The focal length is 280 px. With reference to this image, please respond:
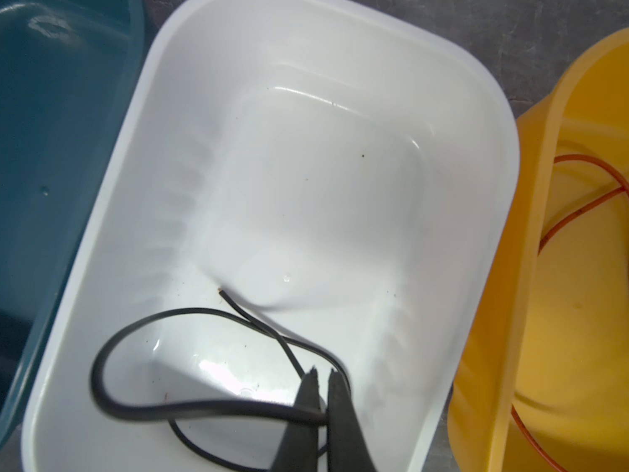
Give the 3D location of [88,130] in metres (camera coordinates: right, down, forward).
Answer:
(-0.146, -0.064, 0.184)

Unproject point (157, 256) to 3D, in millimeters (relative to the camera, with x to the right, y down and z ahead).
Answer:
(-91, 11, 165)

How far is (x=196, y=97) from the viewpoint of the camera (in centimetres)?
14.6

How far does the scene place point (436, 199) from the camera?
16.5 cm

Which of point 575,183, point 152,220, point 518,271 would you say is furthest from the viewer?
point 575,183

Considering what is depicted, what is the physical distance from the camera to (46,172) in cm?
18.6

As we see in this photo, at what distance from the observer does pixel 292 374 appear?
0.600ft

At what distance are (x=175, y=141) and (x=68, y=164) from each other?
0.10 meters

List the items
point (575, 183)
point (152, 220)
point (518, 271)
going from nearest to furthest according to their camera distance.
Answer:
point (518, 271)
point (152, 220)
point (575, 183)

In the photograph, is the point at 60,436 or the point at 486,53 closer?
the point at 60,436

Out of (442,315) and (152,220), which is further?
(152,220)

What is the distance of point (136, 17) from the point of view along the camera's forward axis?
0.12 meters

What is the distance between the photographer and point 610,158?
6.72 inches

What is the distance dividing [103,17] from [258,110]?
108 millimetres

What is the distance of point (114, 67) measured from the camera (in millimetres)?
182

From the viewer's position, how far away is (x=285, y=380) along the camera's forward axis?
18.3cm

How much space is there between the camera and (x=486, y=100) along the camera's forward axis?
117mm

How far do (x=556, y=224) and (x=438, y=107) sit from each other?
0.11m

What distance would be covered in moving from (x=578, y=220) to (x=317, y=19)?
0.19 metres

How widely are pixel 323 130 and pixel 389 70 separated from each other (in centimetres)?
5.3

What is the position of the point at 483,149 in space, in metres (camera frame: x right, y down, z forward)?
(0.077, -0.037, 0.125)

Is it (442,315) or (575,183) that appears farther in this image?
(575,183)

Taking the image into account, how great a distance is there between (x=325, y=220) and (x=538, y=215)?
0.11m
